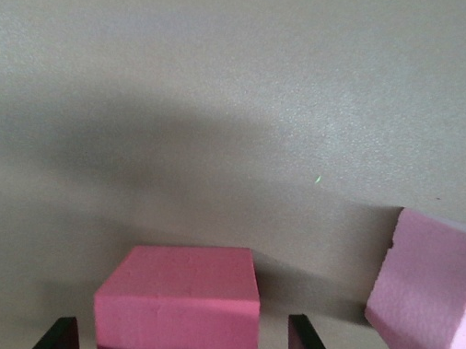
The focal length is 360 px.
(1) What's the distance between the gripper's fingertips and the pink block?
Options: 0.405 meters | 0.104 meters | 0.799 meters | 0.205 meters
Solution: 0.104 meters
